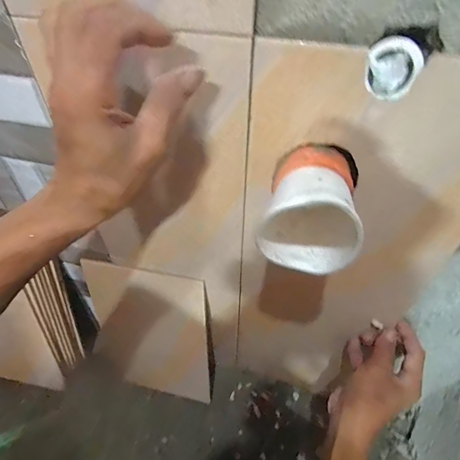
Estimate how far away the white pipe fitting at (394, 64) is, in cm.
21.3
